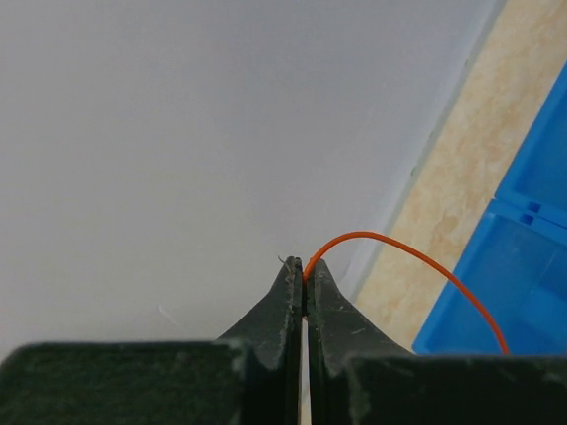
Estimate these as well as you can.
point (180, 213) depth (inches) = 20
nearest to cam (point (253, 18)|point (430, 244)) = point (253, 18)
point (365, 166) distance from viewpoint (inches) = 23
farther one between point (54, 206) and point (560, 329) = point (54, 206)
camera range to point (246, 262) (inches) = 22
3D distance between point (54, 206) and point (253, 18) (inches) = 11
